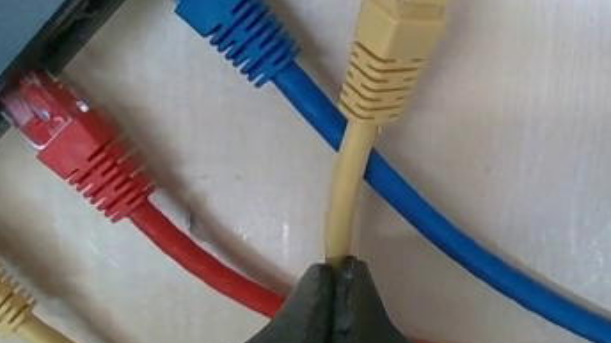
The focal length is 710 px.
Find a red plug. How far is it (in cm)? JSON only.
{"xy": [73, 139], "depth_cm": 14.3}
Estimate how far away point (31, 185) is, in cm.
16.3
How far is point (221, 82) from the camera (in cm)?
15.3
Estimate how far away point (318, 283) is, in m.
0.130
